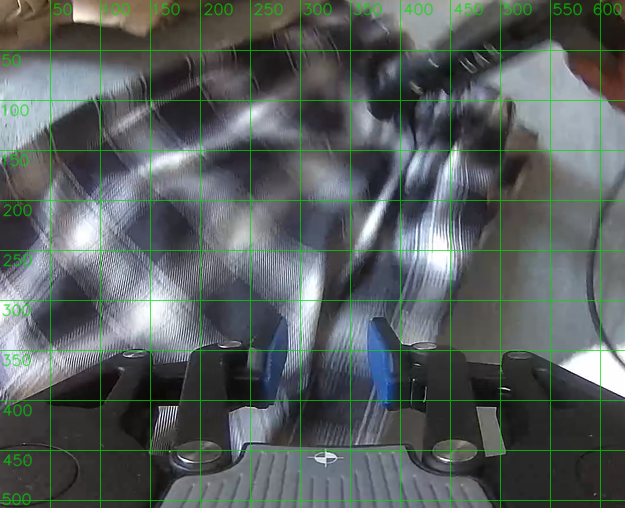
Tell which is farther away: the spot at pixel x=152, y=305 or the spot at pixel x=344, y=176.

spot at pixel x=344, y=176

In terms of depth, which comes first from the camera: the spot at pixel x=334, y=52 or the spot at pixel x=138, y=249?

spot at pixel x=138, y=249

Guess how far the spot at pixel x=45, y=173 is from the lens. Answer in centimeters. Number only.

20.0

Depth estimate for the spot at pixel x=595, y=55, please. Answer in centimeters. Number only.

20.3

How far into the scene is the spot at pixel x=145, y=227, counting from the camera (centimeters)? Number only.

20.1

